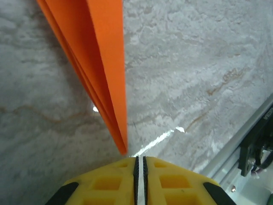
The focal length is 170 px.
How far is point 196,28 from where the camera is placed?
109mm

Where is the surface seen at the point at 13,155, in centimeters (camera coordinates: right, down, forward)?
(-4.5, 1.9, 6.0)

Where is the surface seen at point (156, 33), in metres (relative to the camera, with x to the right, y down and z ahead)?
(0.009, -0.037, 0.089)

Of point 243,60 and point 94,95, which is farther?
point 243,60

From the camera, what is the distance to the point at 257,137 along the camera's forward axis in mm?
253

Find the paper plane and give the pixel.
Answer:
[102, 64]

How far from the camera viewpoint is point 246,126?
23.5 centimetres

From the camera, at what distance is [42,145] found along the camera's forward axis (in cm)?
6.5

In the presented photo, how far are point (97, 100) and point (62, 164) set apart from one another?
3.3cm

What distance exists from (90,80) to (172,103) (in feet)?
0.213

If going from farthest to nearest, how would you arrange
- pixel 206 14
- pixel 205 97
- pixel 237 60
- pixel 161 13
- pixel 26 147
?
pixel 237 60, pixel 205 97, pixel 206 14, pixel 161 13, pixel 26 147

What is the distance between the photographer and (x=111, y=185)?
0.070m

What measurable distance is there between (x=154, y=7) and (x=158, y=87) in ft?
0.138

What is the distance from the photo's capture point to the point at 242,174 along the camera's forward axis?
0.262 meters

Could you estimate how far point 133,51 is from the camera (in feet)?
0.270

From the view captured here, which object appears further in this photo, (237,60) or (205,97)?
(237,60)

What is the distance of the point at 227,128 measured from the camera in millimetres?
187

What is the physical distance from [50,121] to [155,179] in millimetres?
47
